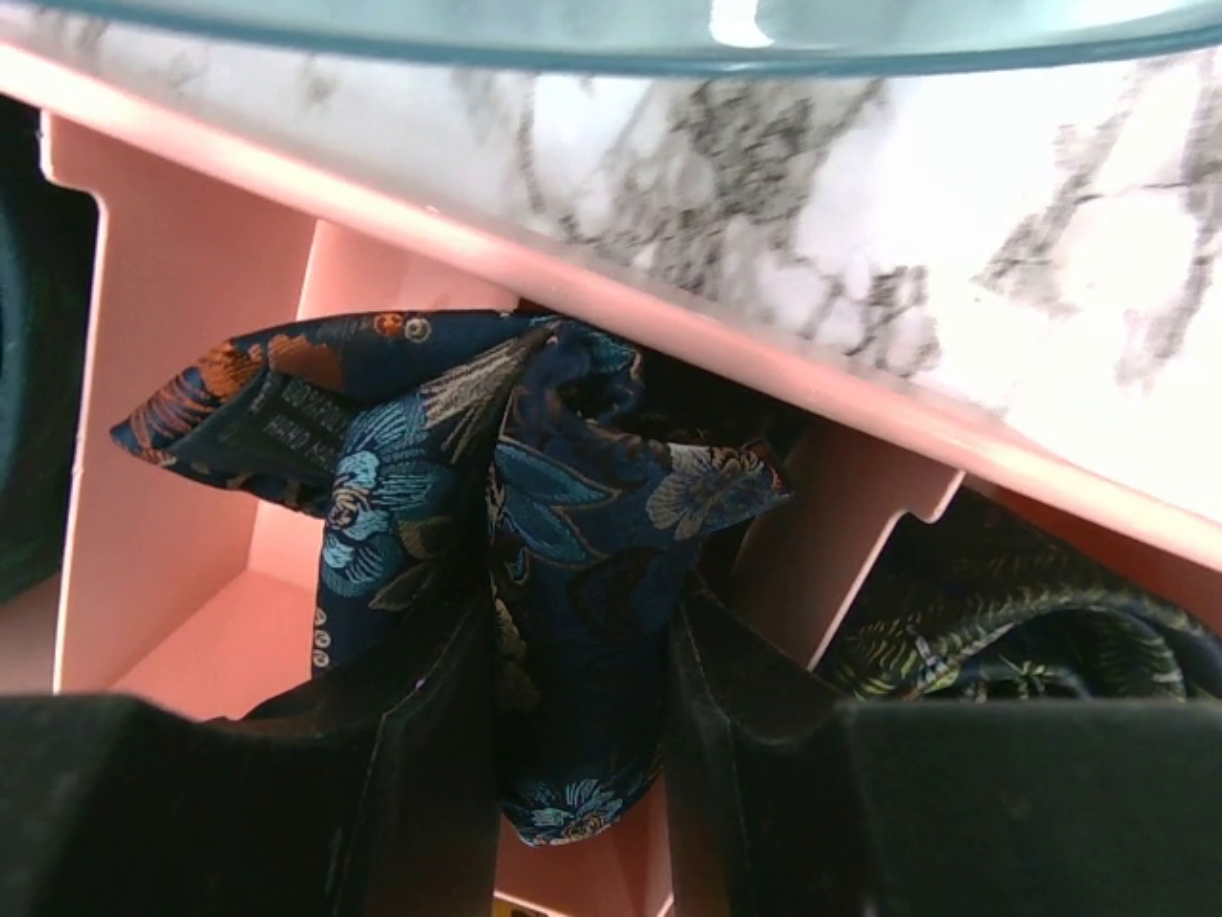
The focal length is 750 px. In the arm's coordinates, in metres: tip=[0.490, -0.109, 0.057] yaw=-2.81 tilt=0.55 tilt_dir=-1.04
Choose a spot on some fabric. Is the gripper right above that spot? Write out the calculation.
Fabric: pixel (527, 453)
Where the gripper would land: (584, 561)
Offset right in the picture ≈ 0.002 m
Offset up in the picture ≈ 0.040 m
Picture right, in the arm's axes = (cos(yaw), sin(yaw)) = (cos(-2.81), sin(-2.81)) = (-0.946, -0.326)
Picture up, in the arm's axes = (-sin(yaw), cos(yaw)) = (0.326, -0.946)
Move = offset right × picture right + offset up × picture up = 0.002 × (-0.946, -0.326) + 0.040 × (0.326, -0.946) = (0.011, -0.038) m
Target = tip + move = (0.490, -0.109) + (0.011, -0.038) = (0.501, -0.147) m
Length of the move = √(0.011² + (-0.038)²) = 0.040 m
Lined up (within 0.02 m)? 0.040 ≥ 0.02, so no
